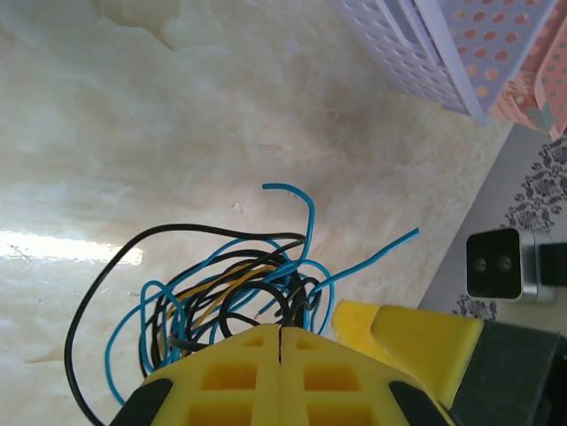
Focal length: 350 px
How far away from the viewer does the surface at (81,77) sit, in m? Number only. 0.150
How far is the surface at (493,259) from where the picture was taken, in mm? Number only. 197
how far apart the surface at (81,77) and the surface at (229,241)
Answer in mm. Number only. 136
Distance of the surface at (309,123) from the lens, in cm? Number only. 25.4
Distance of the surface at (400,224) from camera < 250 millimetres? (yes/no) No.
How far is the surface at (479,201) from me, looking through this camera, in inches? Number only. 25.5
